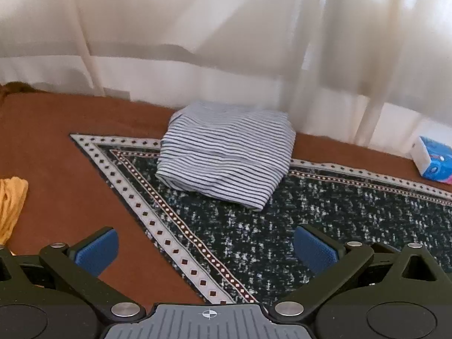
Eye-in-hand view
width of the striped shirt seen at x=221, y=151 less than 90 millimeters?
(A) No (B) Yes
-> (A) No
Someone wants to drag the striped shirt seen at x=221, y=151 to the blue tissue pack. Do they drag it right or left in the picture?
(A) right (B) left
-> (A) right
